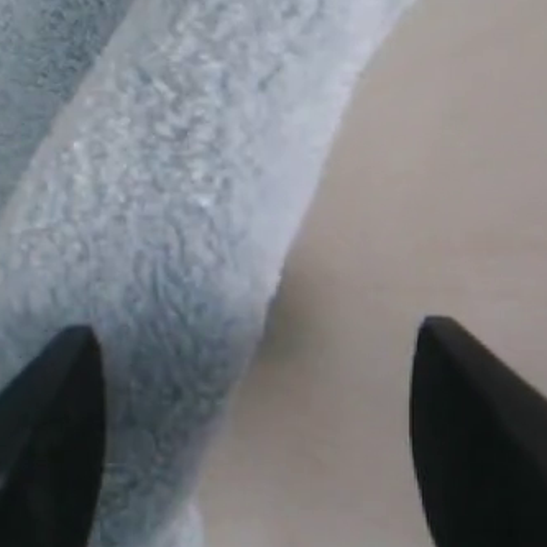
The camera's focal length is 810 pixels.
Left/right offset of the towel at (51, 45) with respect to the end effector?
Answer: left: 39mm
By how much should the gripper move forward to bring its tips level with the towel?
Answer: 56mm
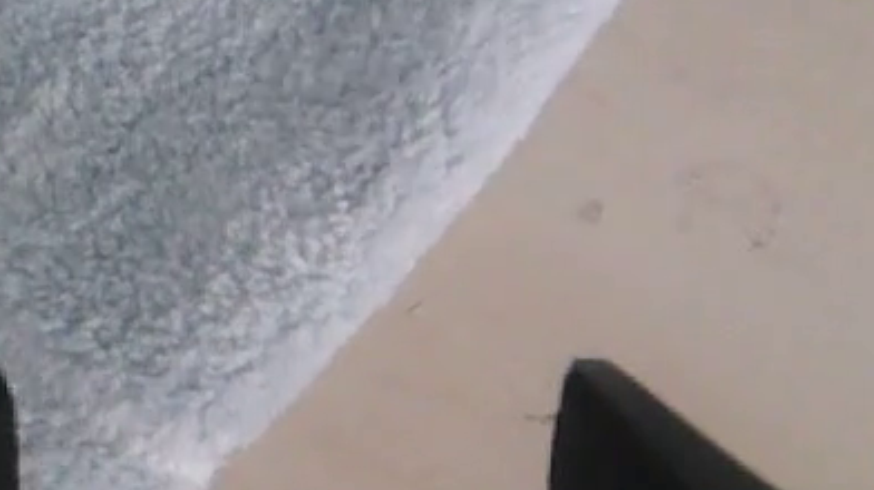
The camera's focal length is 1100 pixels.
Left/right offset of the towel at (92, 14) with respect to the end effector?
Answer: left: 32mm
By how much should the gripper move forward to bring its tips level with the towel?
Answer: 83mm
